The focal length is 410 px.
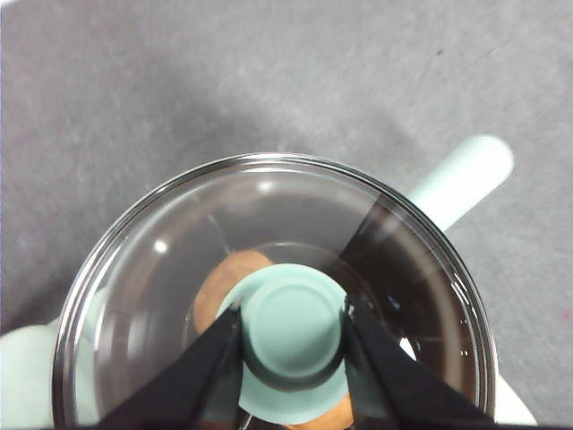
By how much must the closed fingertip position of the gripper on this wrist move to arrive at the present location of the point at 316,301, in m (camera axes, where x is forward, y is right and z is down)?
(-0.012, 0.005, -0.006)

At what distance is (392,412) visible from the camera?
7.5cm

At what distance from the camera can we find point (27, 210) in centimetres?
32.5

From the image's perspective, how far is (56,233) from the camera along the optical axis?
0.320 m

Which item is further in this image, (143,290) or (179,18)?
(179,18)

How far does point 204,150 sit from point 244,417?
0.242 metres

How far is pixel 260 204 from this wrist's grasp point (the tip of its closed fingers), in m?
0.063

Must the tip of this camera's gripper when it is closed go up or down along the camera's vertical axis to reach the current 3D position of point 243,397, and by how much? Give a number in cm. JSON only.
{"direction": "down", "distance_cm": 2.3}

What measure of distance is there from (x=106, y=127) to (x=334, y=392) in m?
0.316

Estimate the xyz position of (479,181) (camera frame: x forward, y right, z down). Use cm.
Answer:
(22.2, 10.1, -1.9)

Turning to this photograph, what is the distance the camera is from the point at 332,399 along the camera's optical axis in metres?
0.122

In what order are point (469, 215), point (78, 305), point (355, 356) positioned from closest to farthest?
point (355, 356) → point (78, 305) → point (469, 215)

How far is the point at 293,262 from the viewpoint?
0.582ft

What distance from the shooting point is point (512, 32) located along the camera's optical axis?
16.14 inches

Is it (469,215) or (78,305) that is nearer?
(78,305)

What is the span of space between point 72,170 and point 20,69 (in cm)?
11.8

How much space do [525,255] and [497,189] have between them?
6.0 cm

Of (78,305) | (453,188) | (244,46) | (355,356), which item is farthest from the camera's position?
(244,46)

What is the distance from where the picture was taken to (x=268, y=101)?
14.52 inches

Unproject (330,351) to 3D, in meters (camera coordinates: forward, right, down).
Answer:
(0.108, 0.010, 0.036)

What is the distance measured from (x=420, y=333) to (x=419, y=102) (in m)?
0.268

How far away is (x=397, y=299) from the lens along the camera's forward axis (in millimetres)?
174

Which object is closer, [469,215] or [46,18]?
[469,215]

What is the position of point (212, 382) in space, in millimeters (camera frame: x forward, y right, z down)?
(87, -17, 35)

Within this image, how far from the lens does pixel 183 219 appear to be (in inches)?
6.60

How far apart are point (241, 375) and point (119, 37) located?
37.4cm

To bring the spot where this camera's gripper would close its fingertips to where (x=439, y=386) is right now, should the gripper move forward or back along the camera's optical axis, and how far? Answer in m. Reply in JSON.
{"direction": "back", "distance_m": 0.047}
